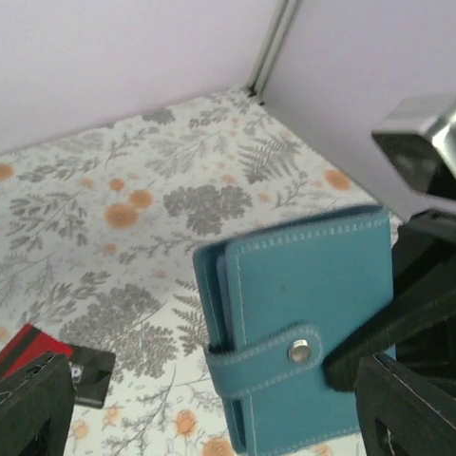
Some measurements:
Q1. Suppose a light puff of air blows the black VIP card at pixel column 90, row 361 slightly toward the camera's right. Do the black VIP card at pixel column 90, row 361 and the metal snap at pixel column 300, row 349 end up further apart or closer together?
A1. closer together

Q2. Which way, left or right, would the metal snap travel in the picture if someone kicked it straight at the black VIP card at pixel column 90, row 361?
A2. left

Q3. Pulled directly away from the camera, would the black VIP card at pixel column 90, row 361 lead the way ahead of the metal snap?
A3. yes

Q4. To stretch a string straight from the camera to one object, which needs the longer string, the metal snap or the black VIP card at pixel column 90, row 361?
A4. the black VIP card

